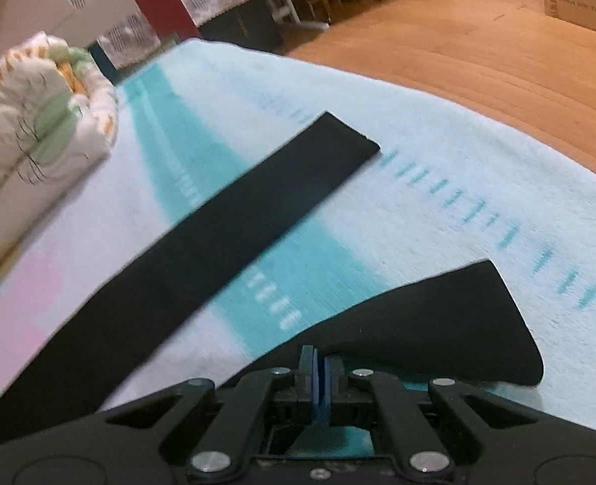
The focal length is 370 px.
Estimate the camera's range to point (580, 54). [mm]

About 787 millimetres

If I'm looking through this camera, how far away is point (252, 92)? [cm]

About 47.4 centimetres

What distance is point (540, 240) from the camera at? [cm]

About 20.5 centimetres

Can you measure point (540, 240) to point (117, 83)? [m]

About 1.063 metres

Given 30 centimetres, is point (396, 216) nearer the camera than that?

Yes

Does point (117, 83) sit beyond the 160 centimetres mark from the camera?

No

